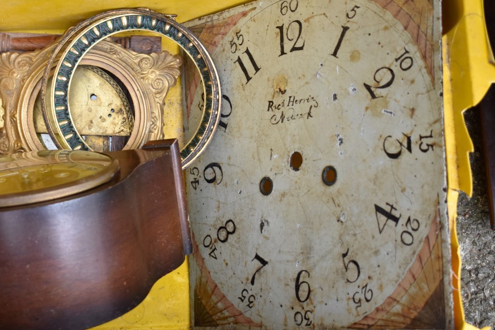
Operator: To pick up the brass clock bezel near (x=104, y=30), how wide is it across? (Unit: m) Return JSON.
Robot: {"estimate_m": 0.165}
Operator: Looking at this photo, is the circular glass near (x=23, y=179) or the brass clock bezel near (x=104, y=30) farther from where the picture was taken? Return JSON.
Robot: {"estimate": "brass clock bezel"}
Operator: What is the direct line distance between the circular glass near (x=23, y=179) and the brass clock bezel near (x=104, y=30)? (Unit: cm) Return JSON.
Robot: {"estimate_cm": 19.5}
